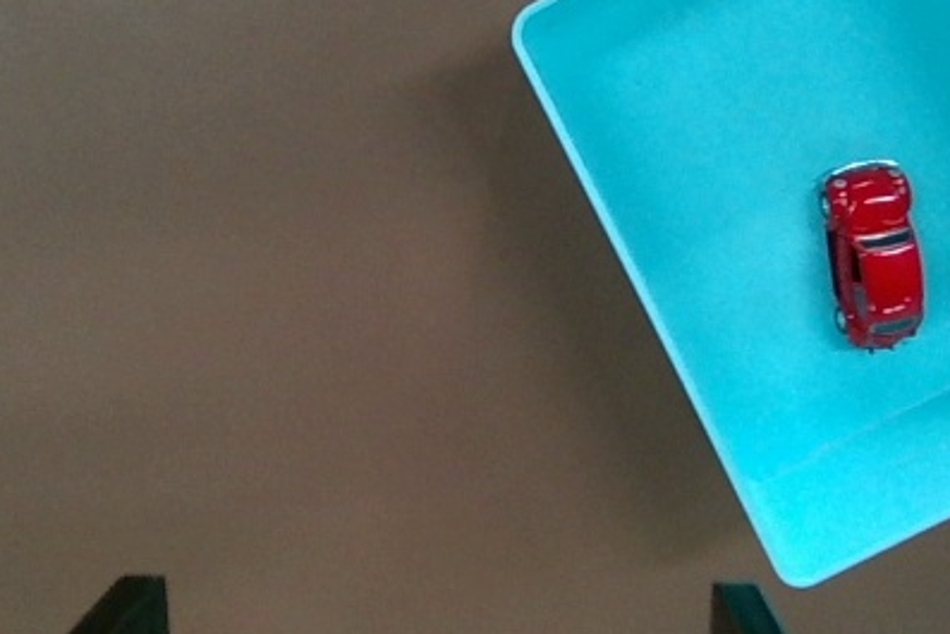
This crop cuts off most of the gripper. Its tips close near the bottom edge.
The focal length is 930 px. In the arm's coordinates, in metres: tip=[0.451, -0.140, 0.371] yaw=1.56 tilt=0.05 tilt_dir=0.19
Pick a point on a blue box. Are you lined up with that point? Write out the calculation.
Blue box: pixel (647, 216)
Going straight down, the gripper lands at: (476, 263)
Gap right in the image ≈ 0.098 m
Gap up in the image ≈ 0.026 m
Image right, in the arm's axes = (cos(yaw), sin(yaw)) = (cos(1.56), sin(1.56)) = (0.011, 1.000)
Image up, in the arm's axes = (-sin(yaw), cos(yaw)) = (-1.000, 0.011)
Move = gap right * image right + gap up * image up = 0.098 * (0.011, 1.000) + 0.026 * (-1.000, 0.011) = (-0.025, 0.098) m
Target = tip + move = (0.451, -0.140) + (-0.025, 0.098) = (0.426, -0.042) m
Length of the move = sqrt((-0.025)^2 + 0.098^2) = 0.101 m
Lined up (within 0.02 m)? 0.101 >= 0.02, so no
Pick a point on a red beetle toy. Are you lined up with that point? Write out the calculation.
Red beetle toy: pixel (872, 254)
Going straight down, the gripper lands at: (476, 263)
Gap right in the image ≈ 0.216 m
Gap up in the image ≈ 0.007 m
Image right, in the arm's axes = (cos(yaw), sin(yaw)) = (cos(1.56), sin(1.56)) = (0.011, 1.000)
Image up, in the arm's axes = (-sin(yaw), cos(yaw)) = (-1.000, 0.011)
Move = gap right * image right + gap up * image up = 0.216 * (0.011, 1.000) + 0.007 * (-1.000, 0.011) = (-0.005, 0.216) m
Target = tip + move = (0.451, -0.140) + (-0.005, 0.216) = (0.446, 0.076) m
Length of the move = sqrt((-0.005)^2 + 0.216^2) = 0.216 m
Lined up (within 0.02 m)? 0.216 >= 0.02, so no
